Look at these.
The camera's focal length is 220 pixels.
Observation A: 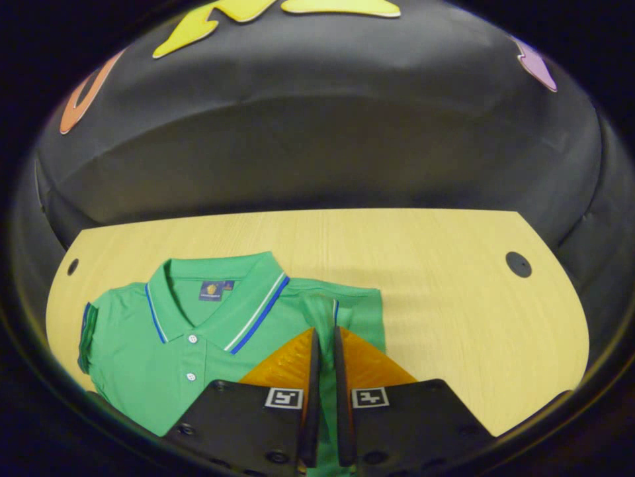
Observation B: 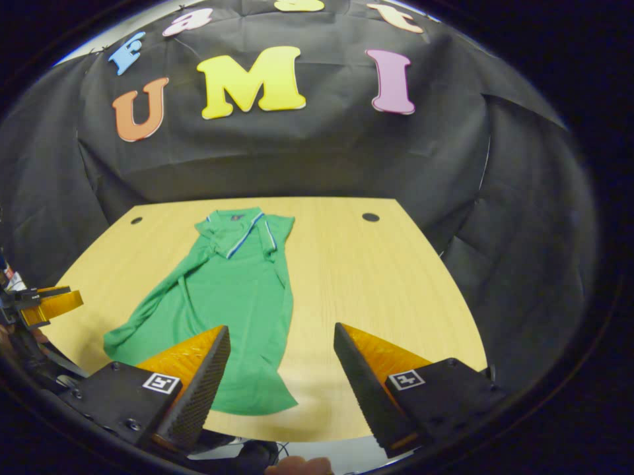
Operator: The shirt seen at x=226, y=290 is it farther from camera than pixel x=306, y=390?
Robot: Yes.
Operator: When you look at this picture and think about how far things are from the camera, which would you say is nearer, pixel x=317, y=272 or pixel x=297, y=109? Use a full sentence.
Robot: Between pixel x=297, y=109 and pixel x=317, y=272, the nearer to the camera turns out to be pixel x=317, y=272.
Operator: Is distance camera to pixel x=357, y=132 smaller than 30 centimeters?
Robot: No.
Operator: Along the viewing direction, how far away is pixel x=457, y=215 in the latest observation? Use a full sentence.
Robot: Relative to the camera, pixel x=457, y=215 in the latest observation sits at a depth of 80 centimeters.
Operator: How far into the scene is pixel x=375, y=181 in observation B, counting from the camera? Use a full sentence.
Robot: Relative to the camera, pixel x=375, y=181 in observation B sits at a depth of 73 centimeters.
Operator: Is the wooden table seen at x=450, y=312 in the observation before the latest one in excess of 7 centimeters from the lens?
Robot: Yes.
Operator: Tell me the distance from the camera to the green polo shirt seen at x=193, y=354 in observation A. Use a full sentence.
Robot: As far as I can tell, the green polo shirt seen at x=193, y=354 in observation A is 15 centimeters from the camera.
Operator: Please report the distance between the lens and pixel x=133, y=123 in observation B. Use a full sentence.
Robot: Pixel x=133, y=123 in observation B has a depth from the camera of 46 centimeters.
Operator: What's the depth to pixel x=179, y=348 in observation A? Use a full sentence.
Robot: The range from the camera to pixel x=179, y=348 in observation A is 15 centimeters.
